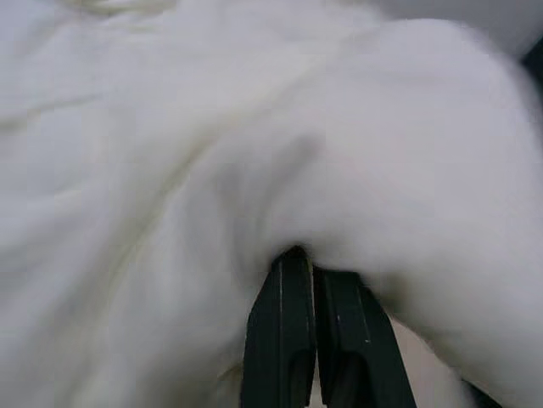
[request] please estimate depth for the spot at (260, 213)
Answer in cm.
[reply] Approximately 8 cm.
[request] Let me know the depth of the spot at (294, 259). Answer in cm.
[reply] Somewhere near 8 cm.
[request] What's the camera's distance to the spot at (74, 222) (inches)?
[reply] About 4 in from the camera.
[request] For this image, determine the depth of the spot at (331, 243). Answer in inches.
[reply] I'd estimate 3 in.
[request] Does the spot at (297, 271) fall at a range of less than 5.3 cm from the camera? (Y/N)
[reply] N
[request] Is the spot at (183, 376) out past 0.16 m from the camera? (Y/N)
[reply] N
